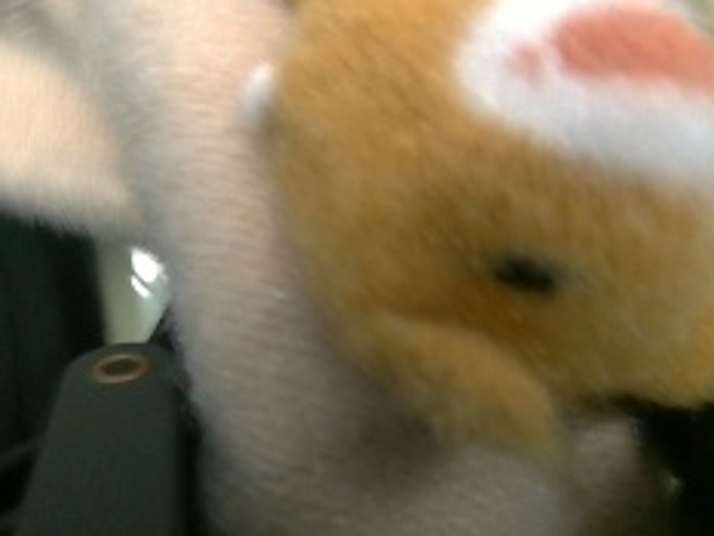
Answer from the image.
Operator: Is it more than 2 inches from the camera to point (234, 307)? (Y/N)
Robot: Y
Operator: How far back from the lens is point (216, 163)? [inches] Roughly is fine.
Robot: About 3 inches
Operator: Point (176, 111) is how far from the camera? [inches] Roughly is fine.
Robot: About 3 inches
